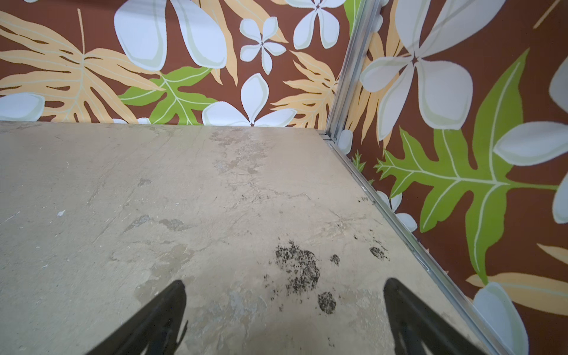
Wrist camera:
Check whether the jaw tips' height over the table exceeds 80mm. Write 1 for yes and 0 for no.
1.
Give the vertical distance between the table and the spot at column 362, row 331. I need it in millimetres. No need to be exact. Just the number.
0
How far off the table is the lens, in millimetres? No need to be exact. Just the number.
202
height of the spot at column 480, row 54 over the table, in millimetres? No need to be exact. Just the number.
202
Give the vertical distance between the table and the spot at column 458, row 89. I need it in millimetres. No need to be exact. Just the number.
163
